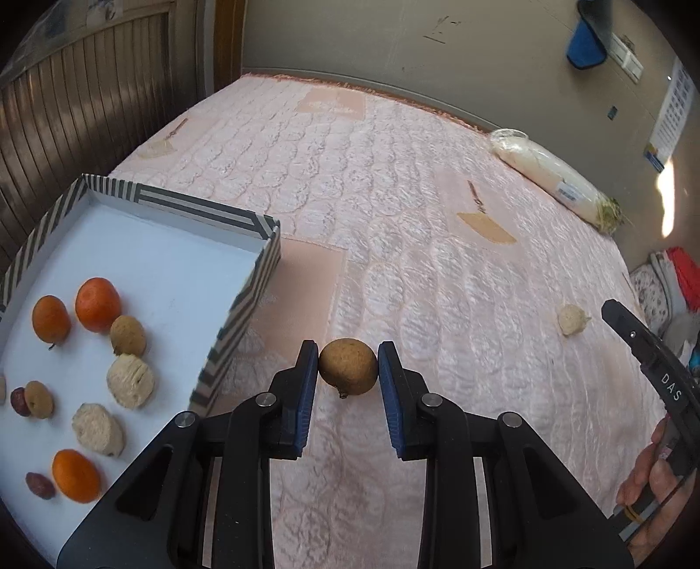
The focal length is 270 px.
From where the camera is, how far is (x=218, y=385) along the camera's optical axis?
118 mm

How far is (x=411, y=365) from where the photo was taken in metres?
0.156

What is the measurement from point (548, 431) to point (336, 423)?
0.167 m

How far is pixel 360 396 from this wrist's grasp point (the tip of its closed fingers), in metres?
0.029

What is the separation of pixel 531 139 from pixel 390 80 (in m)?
0.419

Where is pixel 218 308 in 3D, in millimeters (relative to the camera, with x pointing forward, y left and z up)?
(149, 77, -13)

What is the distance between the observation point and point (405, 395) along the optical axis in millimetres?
81

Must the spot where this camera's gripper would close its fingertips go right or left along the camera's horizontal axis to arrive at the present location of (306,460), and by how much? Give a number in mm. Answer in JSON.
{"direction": "left", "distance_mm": 20}

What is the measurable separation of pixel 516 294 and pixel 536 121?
64.1 centimetres

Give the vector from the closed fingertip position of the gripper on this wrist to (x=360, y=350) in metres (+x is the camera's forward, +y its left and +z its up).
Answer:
(-0.016, -0.006, 0.007)

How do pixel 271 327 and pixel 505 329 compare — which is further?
pixel 505 329

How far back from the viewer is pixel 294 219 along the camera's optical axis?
0.201 metres

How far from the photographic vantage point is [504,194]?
306 mm

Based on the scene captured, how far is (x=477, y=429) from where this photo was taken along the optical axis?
0.217ft

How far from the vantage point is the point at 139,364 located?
0.341ft

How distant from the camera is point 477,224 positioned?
0.817 feet

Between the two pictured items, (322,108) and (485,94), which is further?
(485,94)

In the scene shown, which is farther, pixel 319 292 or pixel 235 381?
pixel 319 292

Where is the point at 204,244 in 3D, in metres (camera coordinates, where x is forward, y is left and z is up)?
(0.170, 0.100, 0.029)

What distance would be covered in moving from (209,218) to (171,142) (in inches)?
7.73

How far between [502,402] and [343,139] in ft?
1.012

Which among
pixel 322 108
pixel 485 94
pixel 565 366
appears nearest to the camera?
pixel 565 366

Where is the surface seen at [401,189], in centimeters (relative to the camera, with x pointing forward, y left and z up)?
(25.1, -5.4, 9.5)

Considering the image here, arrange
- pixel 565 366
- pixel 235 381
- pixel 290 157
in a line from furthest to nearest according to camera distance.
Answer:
pixel 290 157 > pixel 565 366 > pixel 235 381

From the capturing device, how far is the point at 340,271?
0.182m

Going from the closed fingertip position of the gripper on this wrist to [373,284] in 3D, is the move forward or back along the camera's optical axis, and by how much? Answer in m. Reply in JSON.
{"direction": "forward", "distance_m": 0.051}
